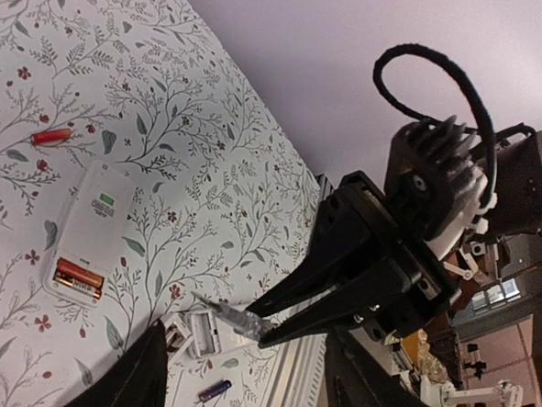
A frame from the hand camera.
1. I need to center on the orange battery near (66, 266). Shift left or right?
Left.
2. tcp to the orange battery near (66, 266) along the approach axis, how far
10.7 cm.
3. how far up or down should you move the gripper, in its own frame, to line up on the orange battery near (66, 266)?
Down: 7.0 cm.
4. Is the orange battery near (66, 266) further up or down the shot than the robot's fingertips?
Up.
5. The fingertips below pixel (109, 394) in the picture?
No.
